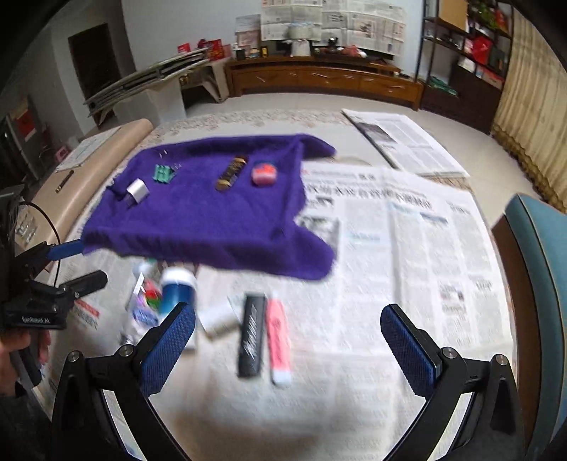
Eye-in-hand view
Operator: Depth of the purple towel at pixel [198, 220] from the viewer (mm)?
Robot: It's 264 mm away.
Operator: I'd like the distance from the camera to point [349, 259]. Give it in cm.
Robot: Around 22.7 cm.
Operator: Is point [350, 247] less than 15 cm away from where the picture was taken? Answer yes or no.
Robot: no
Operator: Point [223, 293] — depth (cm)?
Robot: Its depth is about 21.2 cm.
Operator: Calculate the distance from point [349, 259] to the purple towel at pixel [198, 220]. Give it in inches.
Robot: Just about 7.4 in.
